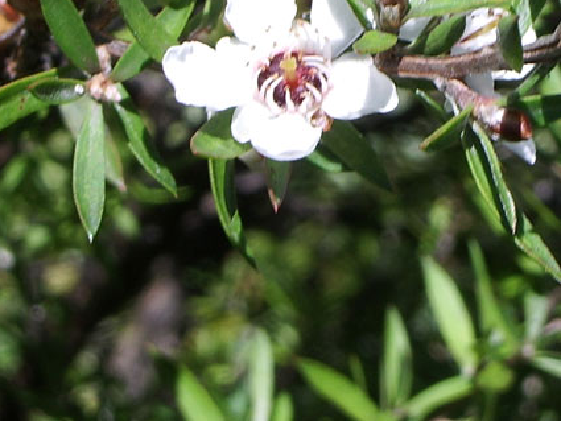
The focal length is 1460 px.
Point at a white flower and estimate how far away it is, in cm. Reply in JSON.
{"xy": [279, 66], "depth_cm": 10.5}
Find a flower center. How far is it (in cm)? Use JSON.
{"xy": [296, 85], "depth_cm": 10.4}
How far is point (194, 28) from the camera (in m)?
0.111
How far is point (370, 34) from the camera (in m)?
0.098
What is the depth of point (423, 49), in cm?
10.1
